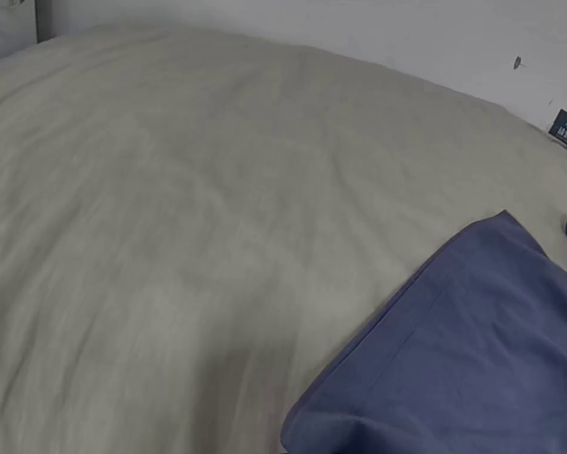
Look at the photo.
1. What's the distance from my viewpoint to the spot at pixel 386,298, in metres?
0.211 m.
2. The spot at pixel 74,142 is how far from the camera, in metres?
0.304 m.
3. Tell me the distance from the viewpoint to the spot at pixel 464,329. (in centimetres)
20.0 cm.
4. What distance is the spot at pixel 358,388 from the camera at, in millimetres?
156 mm.
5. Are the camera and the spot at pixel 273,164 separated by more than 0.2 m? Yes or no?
Yes.
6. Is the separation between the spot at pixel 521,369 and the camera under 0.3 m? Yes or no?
Yes.
